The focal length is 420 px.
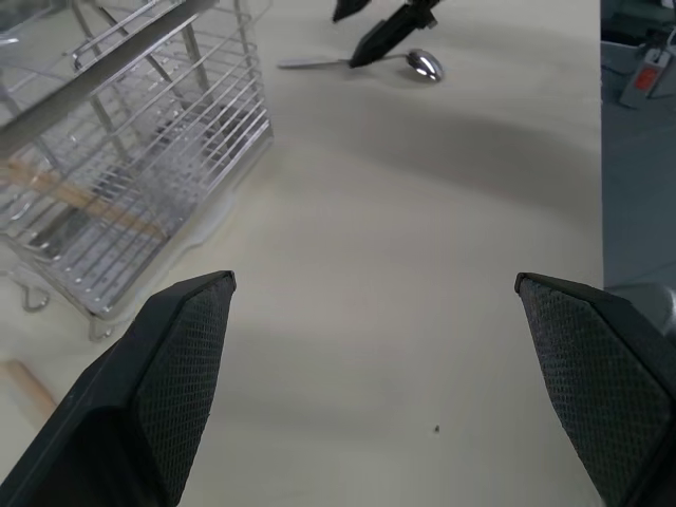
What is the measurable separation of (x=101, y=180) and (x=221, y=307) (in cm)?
18.2

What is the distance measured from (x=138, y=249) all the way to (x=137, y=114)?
92 mm

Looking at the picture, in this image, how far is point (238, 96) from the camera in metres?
0.293

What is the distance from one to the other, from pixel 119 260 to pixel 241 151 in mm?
124

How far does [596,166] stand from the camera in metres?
0.325

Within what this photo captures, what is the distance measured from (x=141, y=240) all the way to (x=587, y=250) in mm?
292

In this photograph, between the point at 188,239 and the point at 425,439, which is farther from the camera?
the point at 188,239

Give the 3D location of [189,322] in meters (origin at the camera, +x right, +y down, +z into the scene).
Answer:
(-0.026, 0.012, 0.073)

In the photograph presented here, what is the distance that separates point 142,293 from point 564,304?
0.253 meters

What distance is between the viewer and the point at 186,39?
22.7 centimetres

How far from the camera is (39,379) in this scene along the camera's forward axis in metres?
0.232

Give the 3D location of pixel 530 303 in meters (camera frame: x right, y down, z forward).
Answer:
(0.046, 0.011, 0.098)

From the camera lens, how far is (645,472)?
0.200ft

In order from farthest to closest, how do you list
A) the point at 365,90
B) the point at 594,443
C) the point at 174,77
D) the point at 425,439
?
1. the point at 365,90
2. the point at 174,77
3. the point at 425,439
4. the point at 594,443

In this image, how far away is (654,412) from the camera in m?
0.059

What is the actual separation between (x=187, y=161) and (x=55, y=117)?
0.109 meters

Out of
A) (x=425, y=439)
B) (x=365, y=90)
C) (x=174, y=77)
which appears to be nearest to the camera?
(x=425, y=439)

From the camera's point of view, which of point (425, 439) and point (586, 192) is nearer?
point (425, 439)

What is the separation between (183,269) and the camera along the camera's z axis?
0.276m

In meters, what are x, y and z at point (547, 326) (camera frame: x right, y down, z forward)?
(0.045, 0.015, 0.089)

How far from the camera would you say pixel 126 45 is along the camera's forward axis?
7.44 inches

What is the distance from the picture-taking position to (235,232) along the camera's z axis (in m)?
0.295

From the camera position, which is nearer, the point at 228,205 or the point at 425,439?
the point at 425,439
